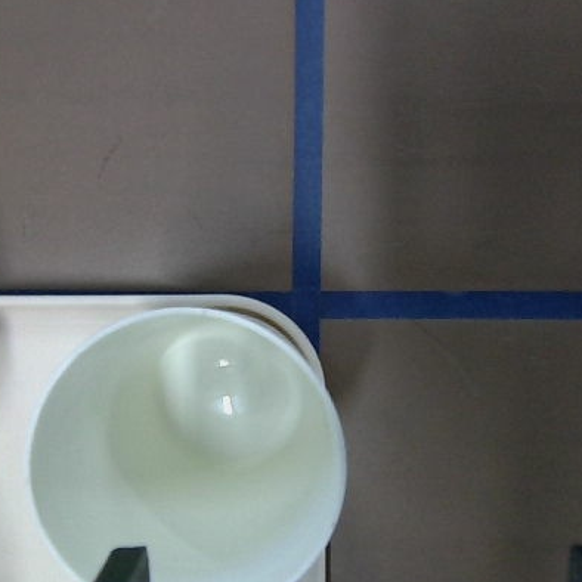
Query: Is the horizontal gap from the cup at pixel (185, 437) to the right edge bigger than half the image width?
Result: Yes
Query: To centre the cup at pixel (185, 437) in the photo, should the camera be panned right or left?
Result: Left
